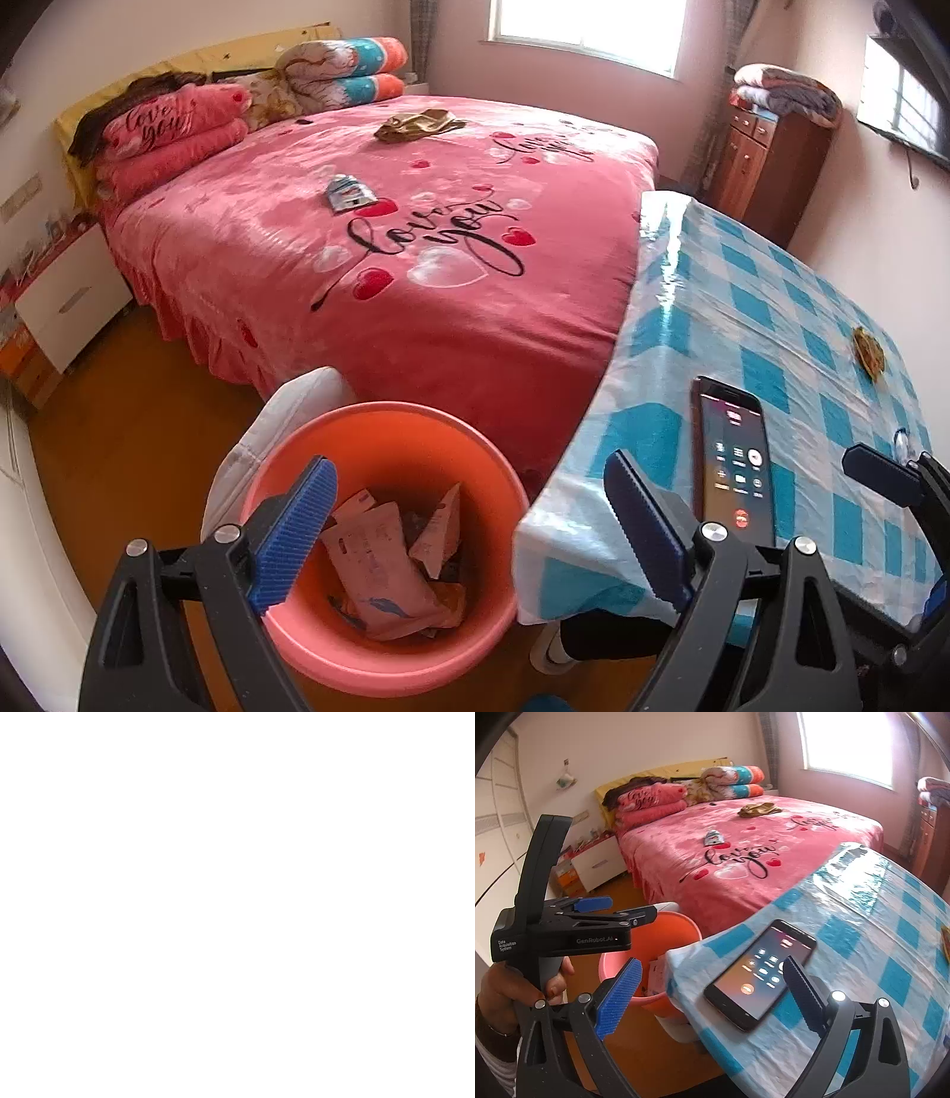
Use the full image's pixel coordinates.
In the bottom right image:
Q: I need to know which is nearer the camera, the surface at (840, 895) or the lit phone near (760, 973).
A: lit phone near (760, 973)
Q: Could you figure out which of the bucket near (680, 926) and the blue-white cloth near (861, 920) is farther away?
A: bucket
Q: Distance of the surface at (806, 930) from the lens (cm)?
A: 21.6
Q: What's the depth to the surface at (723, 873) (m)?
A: 0.526
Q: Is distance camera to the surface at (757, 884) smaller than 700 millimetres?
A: Yes
